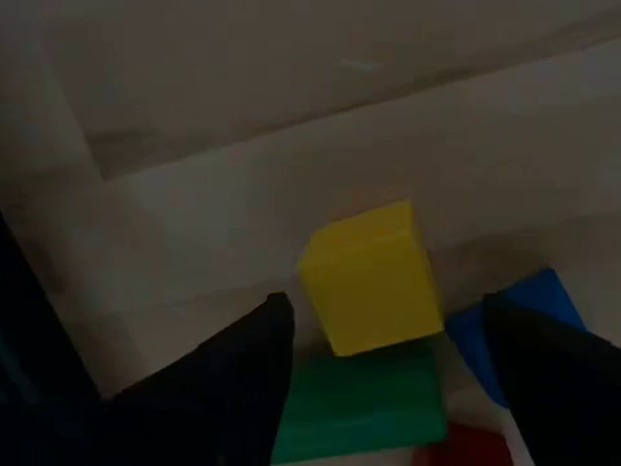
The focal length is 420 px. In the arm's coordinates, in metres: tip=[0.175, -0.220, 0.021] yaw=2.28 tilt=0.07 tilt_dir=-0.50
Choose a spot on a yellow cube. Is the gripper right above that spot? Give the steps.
Yellow cube: at (365, 264)
Where the gripper would land: (393, 310)
Gap right in the picture ≈ -0.007 m
Gap up in the picture ≈ 0.015 m
Picture right, in the arm's axes = (cos(yaw), sin(yaw)) = (cos(2.28), sin(2.28)) = (-0.651, 0.759)
Picture up, in the arm's axes = (-sin(yaw), cos(yaw)) = (-0.759, -0.651)
Move = gap right · picture right + gap up · picture up = -0.007 · (-0.651, 0.759) + 0.015 · (-0.759, -0.651) = (-0.007, -0.015) m
Goal = tip + move = (0.175, -0.220) + (-0.007, -0.015) = (0.168, -0.235) m
Length of the move = √((-0.007)² + (-0.015)²) = 0.017 m
Lined up (within 0.02 m)? 0.017 < 0.02, so yes
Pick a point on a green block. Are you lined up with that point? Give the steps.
Green block: at (365, 407)
Where the gripper would land: (393, 310)
Gap right in the picture ≈ -0.007 m
Gap up in the picture ≈ -0.031 m
Picture right, in the arm's axes = (cos(yaw), sin(yaw)) = (cos(2.28), sin(2.28)) = (-0.651, 0.759)
Picture up, in the arm's axes = (-sin(yaw), cos(yaw)) = (-0.759, -0.651)
Move = gap right · picture right + gap up · picture up = -0.007 · (-0.651, 0.759) + (-0.031) · (-0.759, -0.651) = (0.028, 0.015) m
Goal = tip + move = (0.175, -0.220) + (0.028, 0.015) = (0.203, -0.205) m
Length of the move = √(0.028² + 0.015²) = 0.032 m
Lined up (within 0.02 m)? 0.032 ≥ 0.02, so no
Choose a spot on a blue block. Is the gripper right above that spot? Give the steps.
Blue block: at (537, 293)
Where the gripper would land: (393, 310)
Gap right in the picture ≈ 0.041 m
Gap up in the picture ≈ -0.001 m
Picture right, in the arm's axes = (cos(yaw), sin(yaw)) = (cos(2.28), sin(2.28)) = (-0.651, 0.759)
Picture up, in the arm's axes = (-sin(yaw), cos(yaw)) = (-0.759, -0.651)
Move = gap right · picture right + gap up · picture up = 0.041 · (-0.651, 0.759) + (-0.001) · (-0.759, -0.651) = (-0.026, 0.032) m
Goal = tip + move = (0.175, -0.220) + (-0.026, 0.032) = (0.149, -0.188) m
Length of the move = √((-0.026)² + 0.032²) = 0.041 m
Lined up (within 0.02 m)? 0.041 ≥ 0.02, so no
